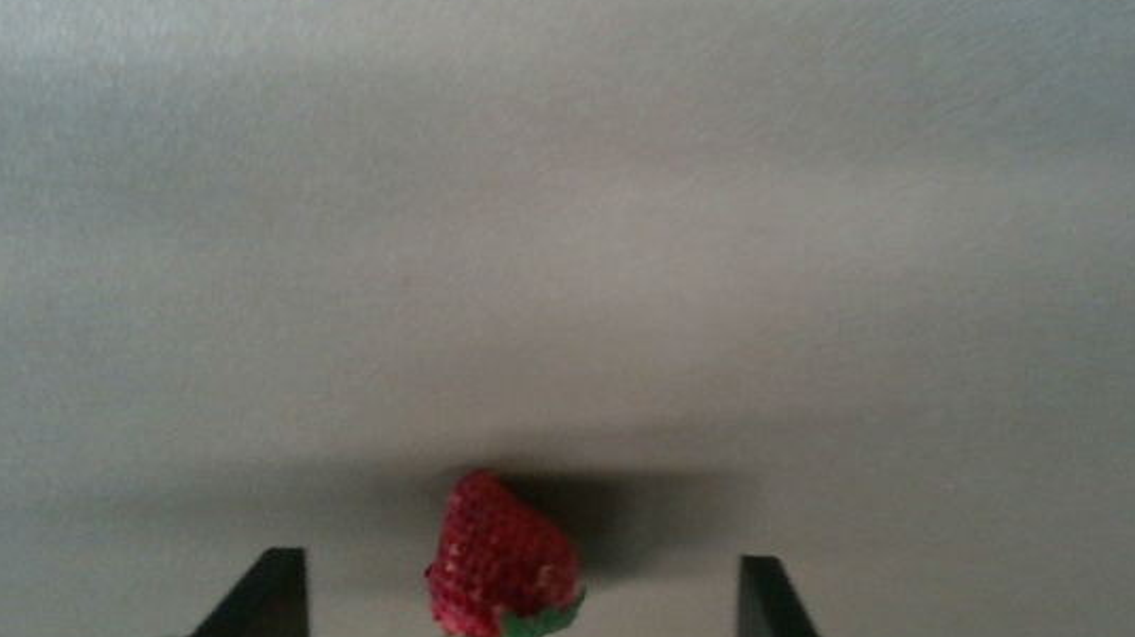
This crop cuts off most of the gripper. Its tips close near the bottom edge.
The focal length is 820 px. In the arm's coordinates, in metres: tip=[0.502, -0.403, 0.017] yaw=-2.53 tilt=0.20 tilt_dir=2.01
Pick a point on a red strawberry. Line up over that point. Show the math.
Red strawberry: pixel (505, 570)
Where the gripper would land: (522, 609)
Error right in the picture ≈ -0.003 m
Error up in the picture ≈ 0.010 m
Picture right, in the arm's axes = (cos(yaw), sin(yaw)) = (cos(-2.53), sin(-2.53)) = (-0.819, -0.574)
Picture up, in the arm's axes = (-sin(yaw), cos(yaw)) = (0.574, -0.819)
Move = error right · picture right + error up · picture up = -0.003 · (-0.819, -0.574) + 0.010 · (0.574, -0.819) = (0.008, -0.006) m
Goal = tip + move = (0.502, -0.403) + (0.008, -0.006) = (0.510, -0.409) m
Distance to move = √(0.008² + (-0.006)²) = 0.010 m
Lined up to begin with (within 0.02 m)? 0.010 < 0.02, so yes
